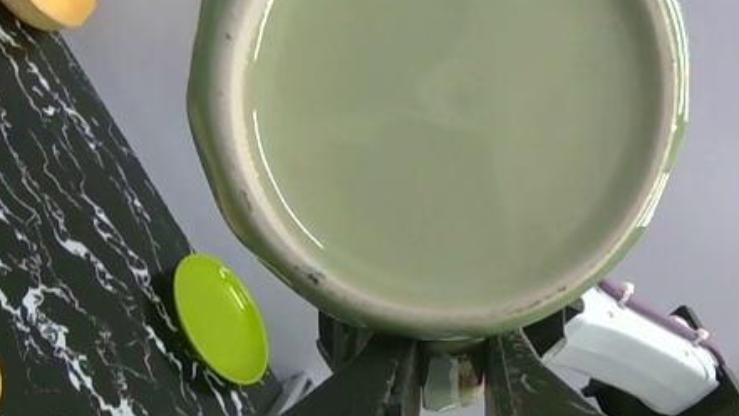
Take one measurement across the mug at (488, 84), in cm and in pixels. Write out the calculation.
True size ≈ 7.5 cm
Edge pixels: (188, 84), (687, 84)
Size in pixels = 687 − 188 = 499 px
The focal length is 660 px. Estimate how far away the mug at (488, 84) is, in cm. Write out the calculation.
Distance from the camera = focal length × true size / size in pixels = 660 × 7.5 / 499 = 9.9 cm
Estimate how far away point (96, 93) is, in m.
0.701
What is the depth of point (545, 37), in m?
0.097
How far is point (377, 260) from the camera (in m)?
0.103
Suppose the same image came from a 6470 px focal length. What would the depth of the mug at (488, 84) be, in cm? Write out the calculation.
Distance from the camera = focal length × true size / size in pixels = 6470 × 7.5 / 499 = 97.2 cm
